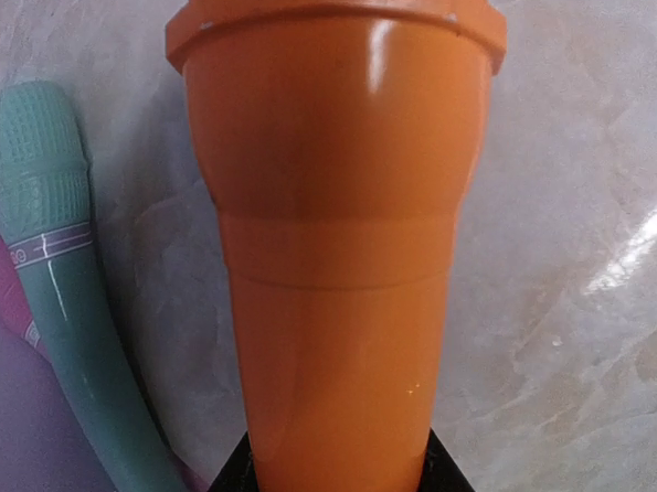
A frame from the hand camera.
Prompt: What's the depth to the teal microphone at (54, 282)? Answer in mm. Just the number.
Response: 121

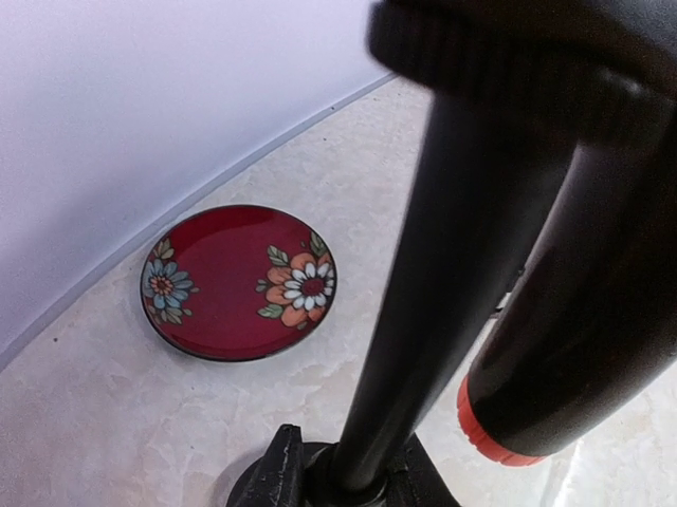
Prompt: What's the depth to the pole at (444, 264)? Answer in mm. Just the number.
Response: 38

